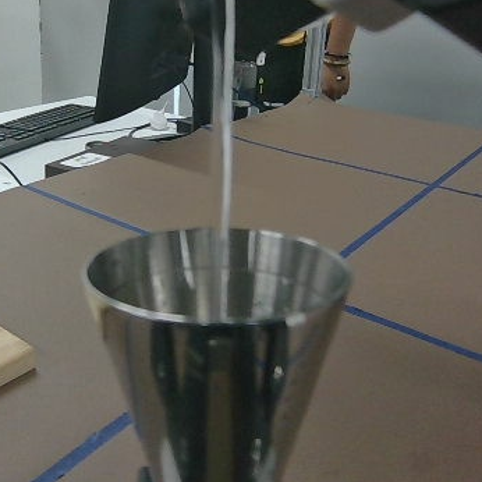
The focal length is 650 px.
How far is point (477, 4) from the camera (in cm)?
8.6
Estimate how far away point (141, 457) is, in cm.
39.6
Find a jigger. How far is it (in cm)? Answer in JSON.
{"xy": [216, 325], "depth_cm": 13.7}
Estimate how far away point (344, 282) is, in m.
0.160
